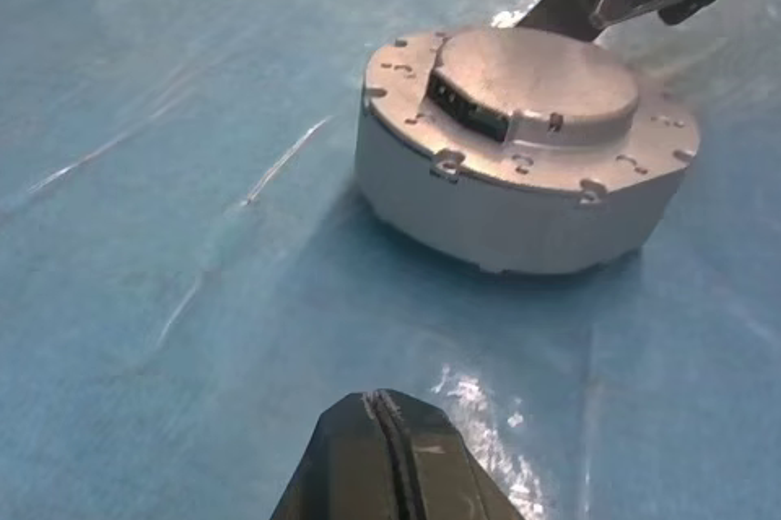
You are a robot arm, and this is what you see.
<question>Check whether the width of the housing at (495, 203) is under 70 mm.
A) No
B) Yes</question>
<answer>A</answer>
